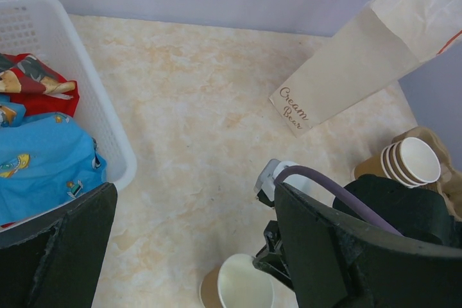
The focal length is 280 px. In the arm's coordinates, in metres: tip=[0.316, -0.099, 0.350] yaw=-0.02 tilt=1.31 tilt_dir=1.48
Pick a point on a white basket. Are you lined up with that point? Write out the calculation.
White basket: at (104, 128)
Spot straight below the gripper: (140, 249)
Gap right in the image ≈ -0.074 m
Gap up in the image ≈ 0.163 m
Image right, in the arm's axes = (cos(yaw), sin(yaw)) = (cos(-0.02), sin(-0.02)) = (1.000, -0.020)
Image up, in the arm's axes = (-sin(yaw), cos(yaw)) = (0.020, 1.000)
Move = gap right × image right + gap up × image up = -0.074 × (1.000, -0.020) + 0.163 × (0.020, 1.000) = (-0.071, 0.164) m
Target = tip + move = (0.316, -0.099) + (-0.071, 0.164) = (0.245, 0.065) m
Length of the move = √((-0.071)² + 0.164²) = 0.179 m
Lined up (within 0.02 m)? 0.179 ≥ 0.02, so no
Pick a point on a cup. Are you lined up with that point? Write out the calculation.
Cup: at (237, 282)
Spot straight below the gripper: (140, 249)
Gap right in the image ≈ 0.143 m
Gap up in the image ≈ -0.048 m
Image right, in the arm's axes = (cos(yaw), sin(yaw)) = (cos(-0.02), sin(-0.02)) = (1.000, -0.020)
Image up, in the arm's axes = (-sin(yaw), cos(yaw)) = (0.020, 1.000)
Move = gap right × image right + gap up × image up = 0.143 × (1.000, -0.020) + (-0.048) × (0.020, 1.000) = (0.142, -0.051) m
Target = tip + move = (0.316, -0.099) + (0.142, -0.051) = (0.458, -0.150) m
Length of the move = √(0.142² + (-0.051)²) = 0.151 m
Lined up (within 0.02 m)? 0.151 ≥ 0.02, so no
